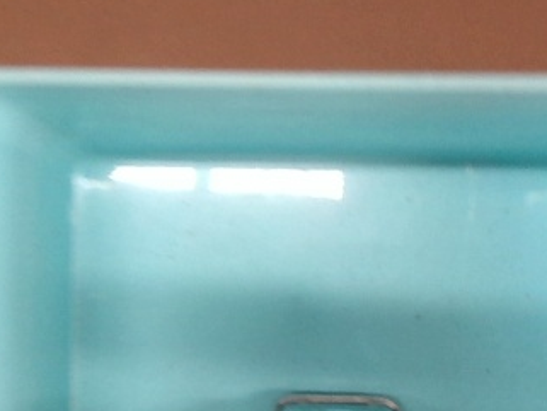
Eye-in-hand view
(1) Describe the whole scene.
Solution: A shallow, glossy container with raised edges fills most of the view, its light turquoise surface catching bright reflections. It rests against a reddish-brown surface seen along the top. Part of a rounded metallic-looking outline shows at the bottom edge.
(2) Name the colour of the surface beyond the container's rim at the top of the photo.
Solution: It is reddish-brown.
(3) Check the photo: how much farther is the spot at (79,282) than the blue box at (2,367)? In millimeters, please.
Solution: Approx. 61 mm.
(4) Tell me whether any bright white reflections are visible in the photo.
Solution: Yes, there are.
